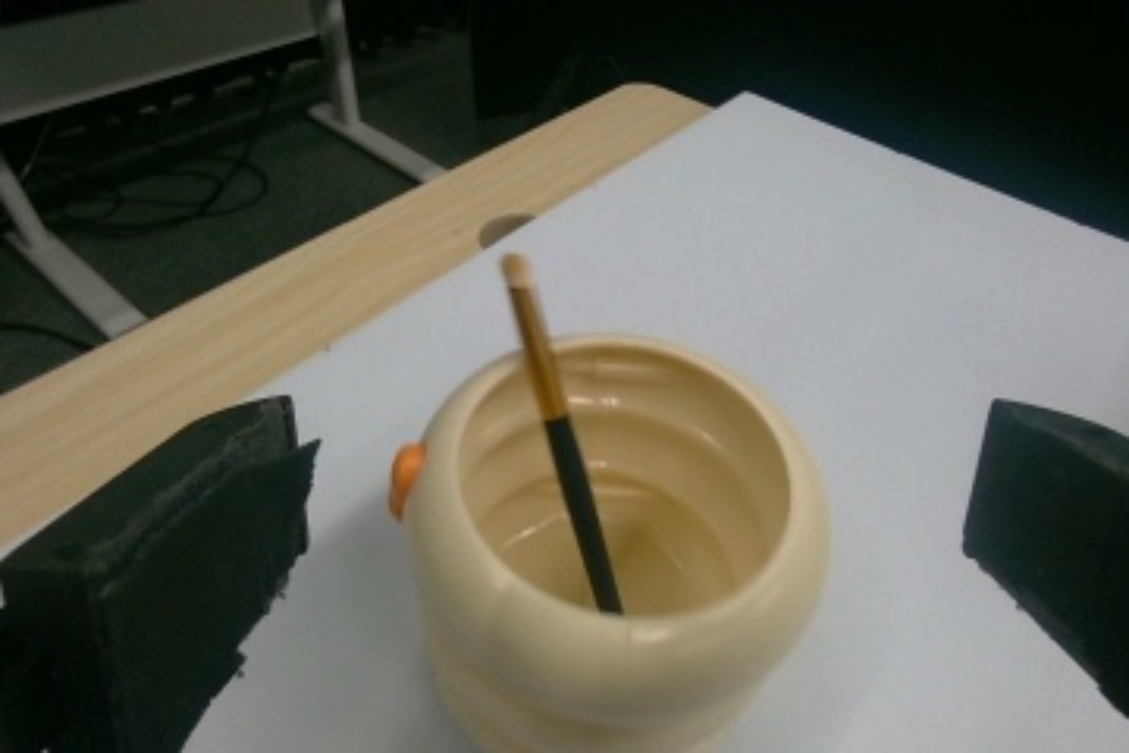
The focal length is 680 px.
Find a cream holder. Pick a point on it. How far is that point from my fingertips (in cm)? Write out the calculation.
Where the fingertips would meet: at (632, 422), depth ≈ 11.4 cm
Cream holder: at (562, 679), depth ≈ 14.0 cm
Forward = object depth - fingertip depth = 14.0 - 11.4 = 2.6 cm
Right of the fingertips ≈ -1.2 cm
Down from the fingertips ≈ 5.5 cm
Total distance = √(forward² + right² + down²) = √(2.6² + (-1.2)² + 5.5²) = 6.2 cm
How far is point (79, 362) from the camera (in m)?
0.328
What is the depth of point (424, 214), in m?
0.432
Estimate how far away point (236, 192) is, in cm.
161.1
